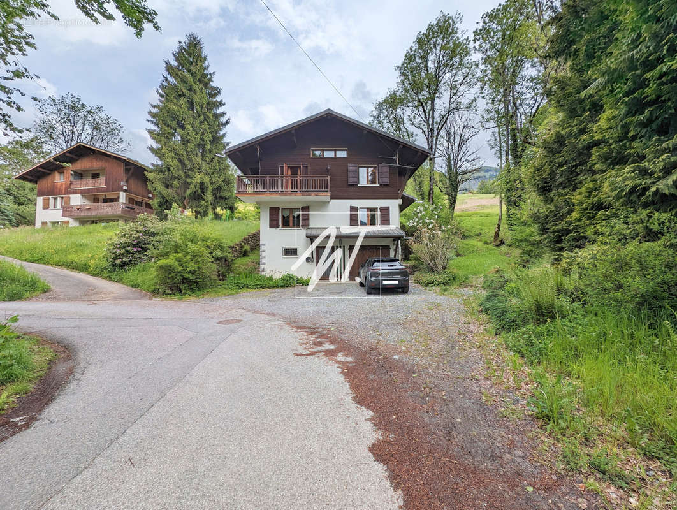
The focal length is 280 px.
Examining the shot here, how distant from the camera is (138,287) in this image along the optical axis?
1239 centimetres

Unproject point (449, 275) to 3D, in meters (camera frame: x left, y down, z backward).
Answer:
(-5.30, 0.99, -13.12)

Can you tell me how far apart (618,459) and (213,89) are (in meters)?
31.7

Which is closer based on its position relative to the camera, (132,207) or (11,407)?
(11,407)

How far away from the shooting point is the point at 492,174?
23.7 metres

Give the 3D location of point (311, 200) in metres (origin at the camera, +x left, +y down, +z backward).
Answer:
(1.60, -3.22, -16.25)

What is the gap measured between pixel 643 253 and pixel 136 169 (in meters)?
35.7

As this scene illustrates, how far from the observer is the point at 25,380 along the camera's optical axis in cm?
374

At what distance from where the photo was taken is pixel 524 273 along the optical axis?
7.31 meters

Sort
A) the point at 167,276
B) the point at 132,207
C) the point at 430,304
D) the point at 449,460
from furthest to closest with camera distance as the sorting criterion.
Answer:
the point at 132,207, the point at 167,276, the point at 430,304, the point at 449,460

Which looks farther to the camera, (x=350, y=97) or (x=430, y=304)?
(x=350, y=97)

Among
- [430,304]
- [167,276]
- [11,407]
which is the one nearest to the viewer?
[11,407]

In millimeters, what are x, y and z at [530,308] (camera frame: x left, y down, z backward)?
(-3667, 1016, -5254)

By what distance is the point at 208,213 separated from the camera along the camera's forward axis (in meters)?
24.0

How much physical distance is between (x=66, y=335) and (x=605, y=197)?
1169 cm

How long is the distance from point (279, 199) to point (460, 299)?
11175mm

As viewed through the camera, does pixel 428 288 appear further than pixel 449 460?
Yes

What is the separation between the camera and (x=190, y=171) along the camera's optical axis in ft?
76.3

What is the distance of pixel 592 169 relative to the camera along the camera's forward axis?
709 cm

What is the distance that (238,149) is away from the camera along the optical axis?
16.3m

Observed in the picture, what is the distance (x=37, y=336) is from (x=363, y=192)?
14.9 m

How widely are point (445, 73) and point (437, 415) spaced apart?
25.2 meters

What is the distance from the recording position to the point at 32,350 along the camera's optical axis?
476 centimetres
